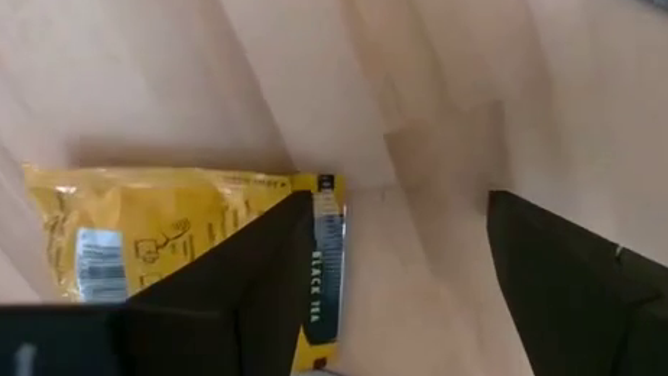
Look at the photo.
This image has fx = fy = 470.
Operator: How far is the fingertip position from the yellow tea packet at (177, 232)?
A: 5.3 cm
B: 3.1 cm
C: 9.1 cm
Robot: A
